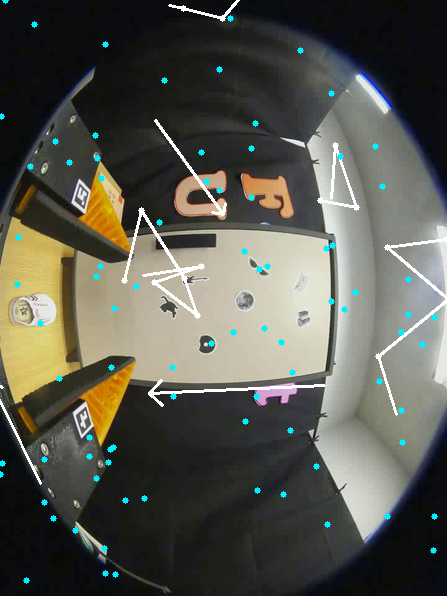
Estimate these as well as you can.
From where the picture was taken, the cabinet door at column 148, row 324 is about 43 cm away.
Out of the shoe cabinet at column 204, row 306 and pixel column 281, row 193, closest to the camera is the shoe cabinet at column 204, row 306.
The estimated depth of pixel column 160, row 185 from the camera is 93 cm.
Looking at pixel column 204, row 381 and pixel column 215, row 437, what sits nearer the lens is pixel column 204, row 381.
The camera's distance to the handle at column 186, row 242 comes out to 41 cm.
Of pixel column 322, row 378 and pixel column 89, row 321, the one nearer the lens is pixel column 89, row 321.
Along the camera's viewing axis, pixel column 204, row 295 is 44 cm out.
